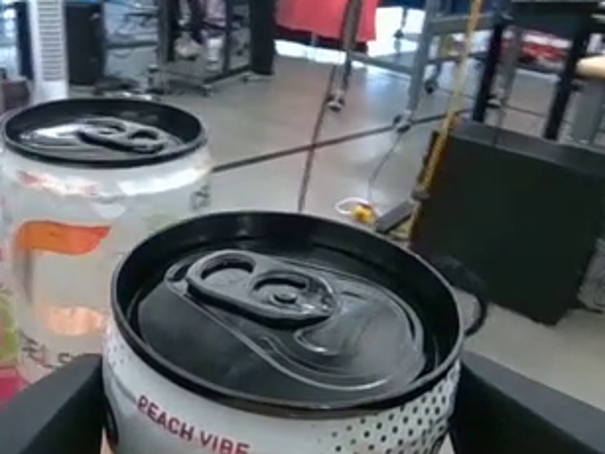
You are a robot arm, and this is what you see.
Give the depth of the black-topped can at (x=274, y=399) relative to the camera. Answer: 77 millimetres
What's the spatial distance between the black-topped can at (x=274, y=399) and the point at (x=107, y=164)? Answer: 89 millimetres
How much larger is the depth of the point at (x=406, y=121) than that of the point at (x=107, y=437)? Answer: 4140 millimetres
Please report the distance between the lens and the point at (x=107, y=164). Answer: 147 millimetres
